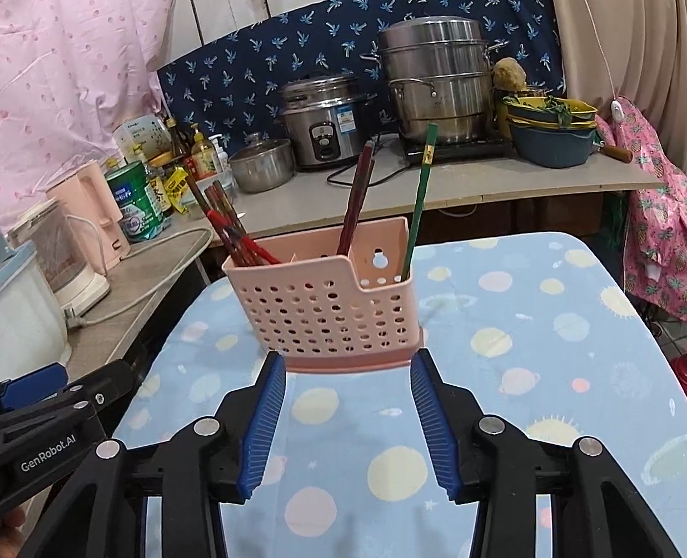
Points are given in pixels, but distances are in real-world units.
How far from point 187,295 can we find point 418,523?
638 millimetres

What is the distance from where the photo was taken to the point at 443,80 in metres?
0.668

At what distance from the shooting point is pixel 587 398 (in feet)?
0.847

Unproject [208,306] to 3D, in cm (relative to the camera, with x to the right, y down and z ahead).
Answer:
(-23.2, 4.8, 56.2)

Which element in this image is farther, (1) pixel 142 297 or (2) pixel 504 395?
(1) pixel 142 297

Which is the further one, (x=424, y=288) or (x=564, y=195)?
(x=564, y=195)

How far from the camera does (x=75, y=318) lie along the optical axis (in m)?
0.465

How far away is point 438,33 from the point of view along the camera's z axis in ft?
1.993

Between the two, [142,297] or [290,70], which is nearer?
[142,297]

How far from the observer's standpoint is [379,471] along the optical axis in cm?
26.9

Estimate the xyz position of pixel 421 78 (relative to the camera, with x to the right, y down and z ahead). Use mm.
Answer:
(179, -464, 685)

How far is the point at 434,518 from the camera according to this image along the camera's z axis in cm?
22.0

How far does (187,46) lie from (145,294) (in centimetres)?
112.1

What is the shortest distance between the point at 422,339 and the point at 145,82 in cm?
124.3

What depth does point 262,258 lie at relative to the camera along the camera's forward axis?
1.078 feet

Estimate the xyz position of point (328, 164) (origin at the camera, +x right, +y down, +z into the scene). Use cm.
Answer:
(-4.1, -31.6, 91.4)

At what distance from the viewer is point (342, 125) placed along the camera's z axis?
857 mm

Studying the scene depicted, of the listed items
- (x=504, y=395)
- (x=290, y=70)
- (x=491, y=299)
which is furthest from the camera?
(x=290, y=70)

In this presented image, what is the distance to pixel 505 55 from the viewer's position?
0.856m

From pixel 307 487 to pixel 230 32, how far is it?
4.583 feet

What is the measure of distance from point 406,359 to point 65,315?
0.568m

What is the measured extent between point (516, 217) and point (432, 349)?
543mm

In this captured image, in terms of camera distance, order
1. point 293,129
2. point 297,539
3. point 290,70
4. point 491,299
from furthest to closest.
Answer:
1. point 290,70
2. point 293,129
3. point 491,299
4. point 297,539
